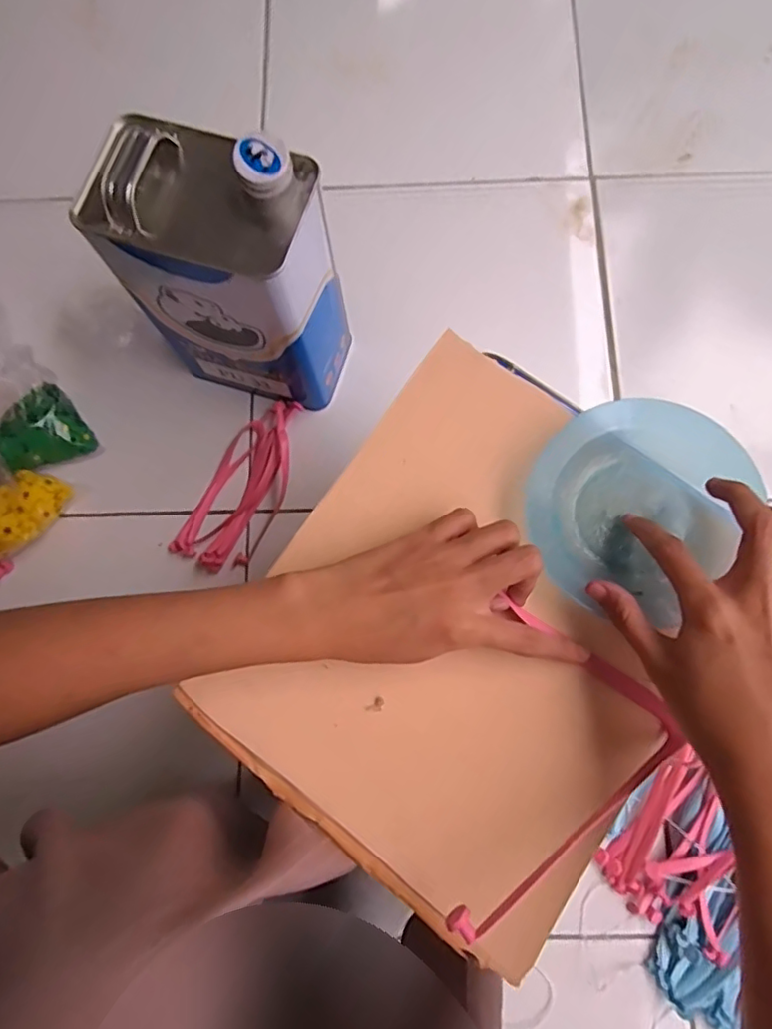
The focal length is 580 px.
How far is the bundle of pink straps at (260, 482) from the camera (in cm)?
60.8
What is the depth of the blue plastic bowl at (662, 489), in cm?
33.5
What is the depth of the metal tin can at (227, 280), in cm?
52.2
